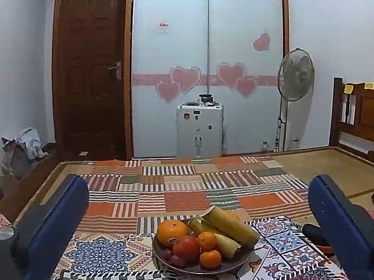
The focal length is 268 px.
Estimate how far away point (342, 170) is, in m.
1.35
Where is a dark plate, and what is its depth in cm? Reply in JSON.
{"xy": [234, 264], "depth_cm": 39.8}
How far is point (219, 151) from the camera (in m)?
2.10
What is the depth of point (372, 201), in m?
0.93
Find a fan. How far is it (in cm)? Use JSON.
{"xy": [295, 77], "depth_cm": 202.0}
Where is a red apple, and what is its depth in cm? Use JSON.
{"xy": [185, 248], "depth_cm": 41.3}
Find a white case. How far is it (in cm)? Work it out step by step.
Location: (198, 131)
Opposite edges: (177, 131), (222, 131)
Size in the image = 222 - 177 = 45 px
Real size ≈ 35.3 cm
Depth = focal length · real size / size in the image = 268 · 35.3 / 45 = 210.2 cm
